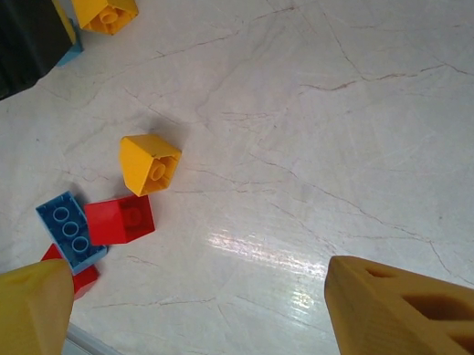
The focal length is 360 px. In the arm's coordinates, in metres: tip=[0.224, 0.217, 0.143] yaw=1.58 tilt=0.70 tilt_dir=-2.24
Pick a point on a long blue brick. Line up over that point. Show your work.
Long blue brick: pixel (68, 230)
Spot straight below the gripper: (325, 195)
Offset right in the image ~ -0.205 m
Offset up in the image ~ -0.047 m
Image right, in the arm's axes = (cos(yaw), sin(yaw)) = (cos(1.58), sin(1.58)) = (-0.009, 1.000)
Image up, in the arm's axes = (-sin(yaw), cos(yaw)) = (-1.000, -0.009)
Move = offset right * image right + offset up * image up = -0.205 * (-0.009, 1.000) + (-0.047) * (-1.000, -0.009) = (0.049, -0.205) m
Target = tip + move = (0.224, 0.217) + (0.049, -0.205) = (0.273, 0.012) m
Length of the move = sqrt(0.049**2 + (-0.205)**2) = 0.211 m
Lined up to begin with (within 0.02 m)? 0.211 >= 0.02, so no
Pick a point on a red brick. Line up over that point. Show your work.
Red brick: pixel (121, 222)
Spot straight below the gripper: (325, 195)
Offset right in the image ~ -0.131 m
Offset up in the image ~ -0.027 m
Image right, in the arm's axes = (cos(yaw), sin(yaw)) = (cos(1.58), sin(1.58)) = (-0.009, 1.000)
Image up, in the arm's axes = (-sin(yaw), cos(yaw)) = (-1.000, -0.009)
Move = offset right * image right + offset up * image up = -0.131 * (-0.009, 1.000) + (-0.027) * (-1.000, -0.009) = (0.028, -0.131) m
Target = tip + move = (0.224, 0.217) + (0.028, -0.131) = (0.252, 0.086) m
Length of the move = sqrt(0.028**2 + (-0.131)**2) = 0.134 m
Lined up to begin with (within 0.02 m)? 0.134 >= 0.02, so no
